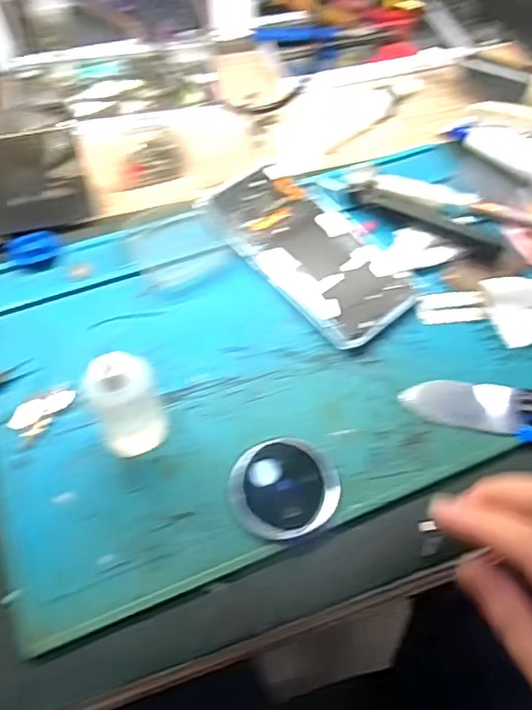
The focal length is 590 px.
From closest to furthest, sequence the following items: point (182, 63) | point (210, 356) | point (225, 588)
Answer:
point (225, 588) → point (210, 356) → point (182, 63)

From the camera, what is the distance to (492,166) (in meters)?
0.463

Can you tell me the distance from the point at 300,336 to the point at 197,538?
5.50 inches

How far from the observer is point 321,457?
34.8 centimetres

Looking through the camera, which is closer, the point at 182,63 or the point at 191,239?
the point at 191,239

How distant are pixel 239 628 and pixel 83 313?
8.41 inches

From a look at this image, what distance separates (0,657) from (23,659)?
0.011m

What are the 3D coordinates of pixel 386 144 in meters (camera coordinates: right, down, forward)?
(0.102, -0.179, 0.484)

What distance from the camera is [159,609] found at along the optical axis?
1.030 feet

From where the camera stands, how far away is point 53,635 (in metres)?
0.306

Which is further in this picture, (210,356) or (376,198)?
(376,198)

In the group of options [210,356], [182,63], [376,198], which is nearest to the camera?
[210,356]

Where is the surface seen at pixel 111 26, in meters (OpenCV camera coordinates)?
(-0.146, -0.311, 0.542)

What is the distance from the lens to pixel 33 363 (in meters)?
0.378

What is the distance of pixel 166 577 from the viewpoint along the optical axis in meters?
0.320

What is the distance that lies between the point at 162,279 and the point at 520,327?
24.5cm

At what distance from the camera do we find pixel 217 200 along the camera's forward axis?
43.3 centimetres

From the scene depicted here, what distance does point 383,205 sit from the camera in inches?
16.98

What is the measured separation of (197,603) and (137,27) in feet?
1.639

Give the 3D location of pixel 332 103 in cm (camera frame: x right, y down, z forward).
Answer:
(5.9, -22.2, 50.1)

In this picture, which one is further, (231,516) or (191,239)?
(191,239)

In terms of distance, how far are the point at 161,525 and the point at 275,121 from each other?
348 millimetres

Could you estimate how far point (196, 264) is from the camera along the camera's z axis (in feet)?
1.346
